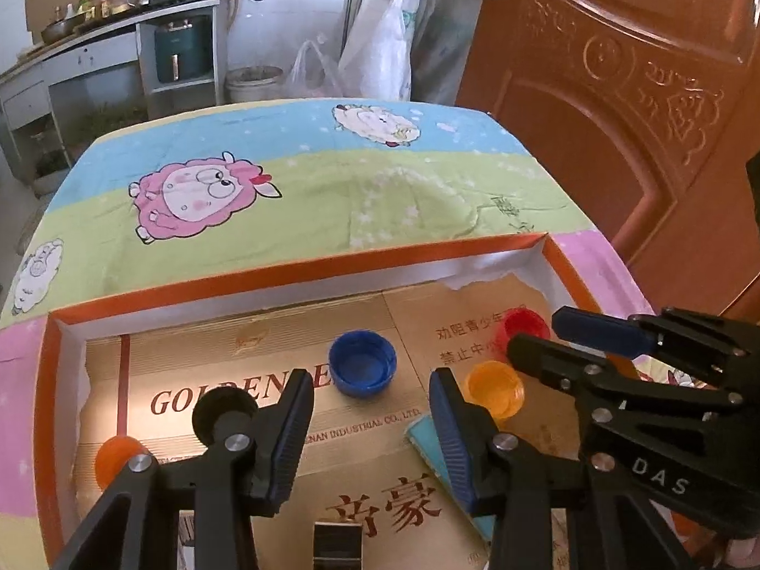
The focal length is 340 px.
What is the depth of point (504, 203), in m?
0.275
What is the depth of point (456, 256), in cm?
18.8
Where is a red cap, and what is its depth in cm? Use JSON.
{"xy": [528, 321], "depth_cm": 17.9}
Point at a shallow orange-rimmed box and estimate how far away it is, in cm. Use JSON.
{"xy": [289, 274], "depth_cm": 15.6}
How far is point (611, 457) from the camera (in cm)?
6.4
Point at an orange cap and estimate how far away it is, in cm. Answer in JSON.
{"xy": [492, 387], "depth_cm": 15.1}
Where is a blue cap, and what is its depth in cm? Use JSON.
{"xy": [362, 363], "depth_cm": 15.6}
